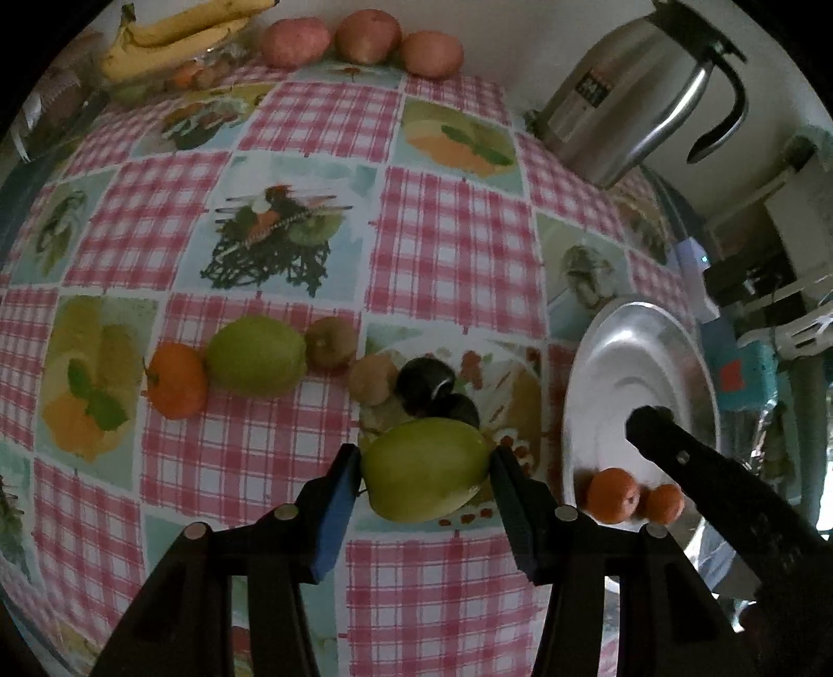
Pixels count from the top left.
Can the hand, opened 0.02 meters, get around the green fruit at (423,468)?
1) No
2) Yes
Answer: 1) No
Could you estimate how far the orange at (177,377) is from the camera?
1) 0.113 meters
2) 0.164 meters
3) 0.240 meters
4) 0.349 meters
Answer: 1) 0.113 meters
